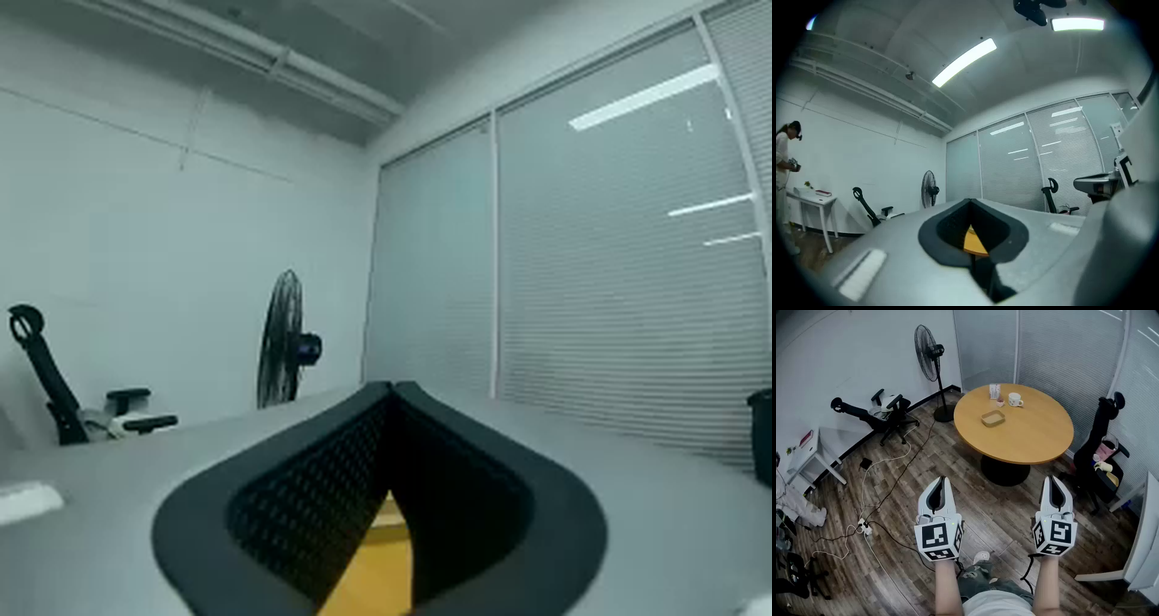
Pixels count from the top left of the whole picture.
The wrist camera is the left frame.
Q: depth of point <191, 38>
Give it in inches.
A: 64.2 inches
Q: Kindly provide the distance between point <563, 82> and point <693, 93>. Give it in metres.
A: 0.589 metres
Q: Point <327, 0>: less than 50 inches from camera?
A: no
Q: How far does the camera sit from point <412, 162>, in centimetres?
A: 221.3 centimetres
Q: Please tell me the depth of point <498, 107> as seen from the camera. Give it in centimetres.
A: 163.0 centimetres
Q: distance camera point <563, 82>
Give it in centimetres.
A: 134.6 centimetres
